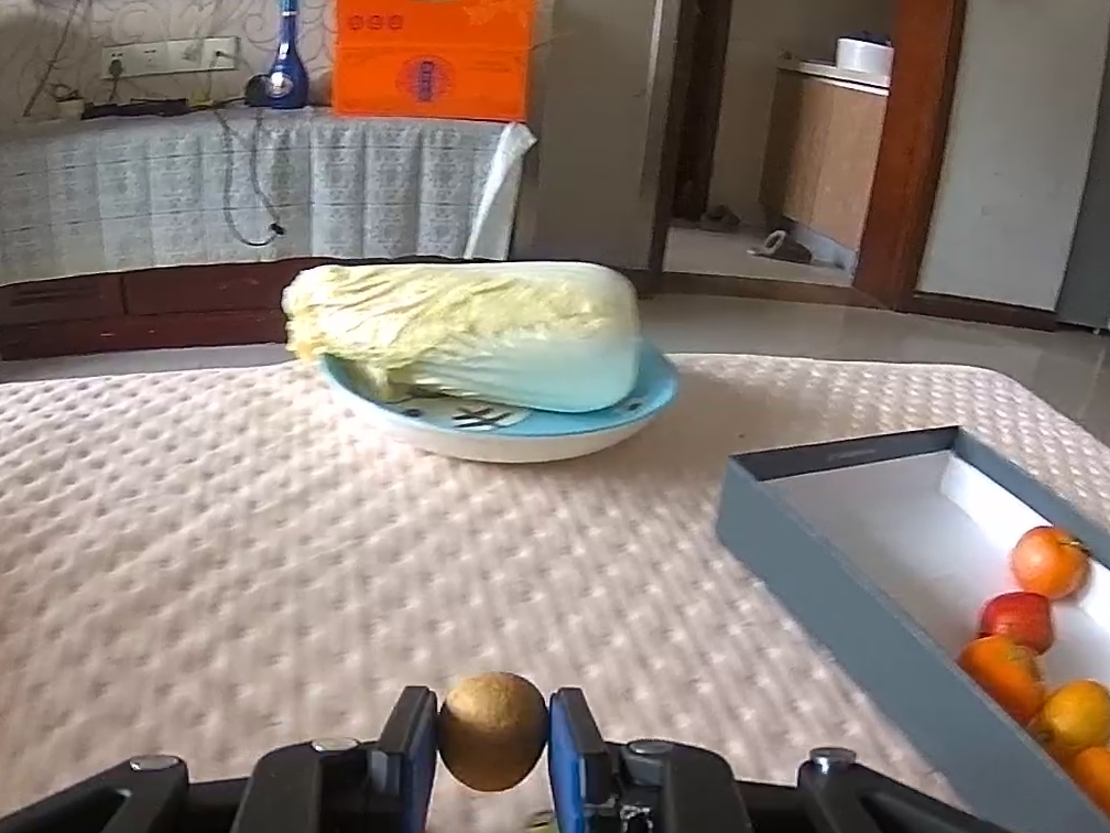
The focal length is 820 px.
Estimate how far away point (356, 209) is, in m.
1.64
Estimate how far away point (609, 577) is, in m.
0.35
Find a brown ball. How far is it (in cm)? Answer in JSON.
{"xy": [492, 717], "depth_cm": 13.9}
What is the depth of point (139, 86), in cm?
173.2
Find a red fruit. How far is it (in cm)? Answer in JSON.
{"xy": [1019, 613], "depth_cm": 28.9}
